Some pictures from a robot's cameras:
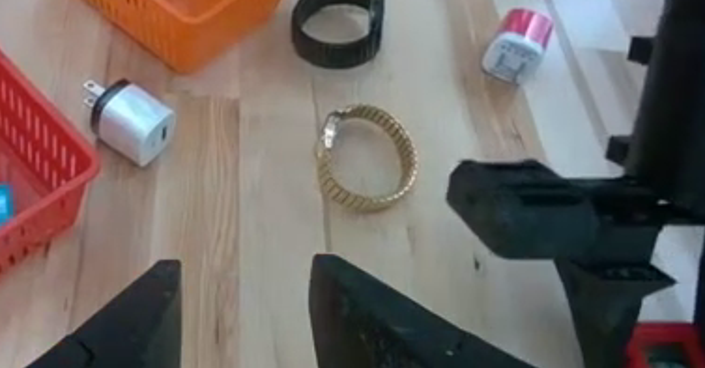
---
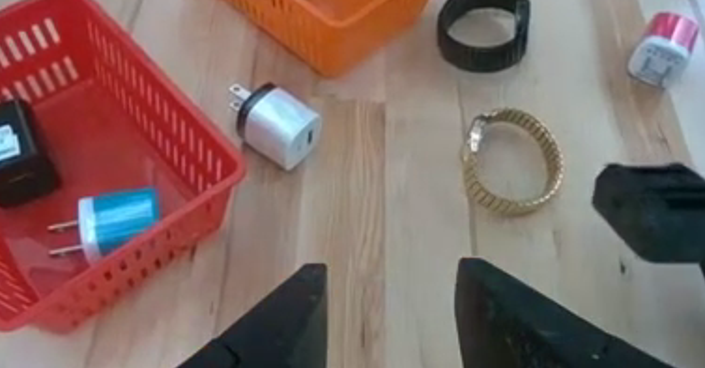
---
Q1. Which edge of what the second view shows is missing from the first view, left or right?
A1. left

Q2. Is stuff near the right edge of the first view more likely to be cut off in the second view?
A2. yes

